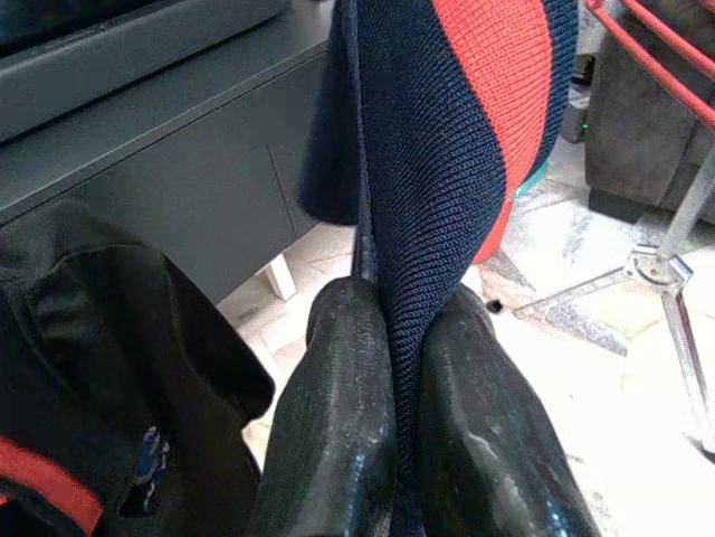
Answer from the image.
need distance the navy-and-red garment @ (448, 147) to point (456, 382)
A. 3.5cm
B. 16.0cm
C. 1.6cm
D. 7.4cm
A
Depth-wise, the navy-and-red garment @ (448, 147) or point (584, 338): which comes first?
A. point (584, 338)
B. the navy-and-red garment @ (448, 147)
B
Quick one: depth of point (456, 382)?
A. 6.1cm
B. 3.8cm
A
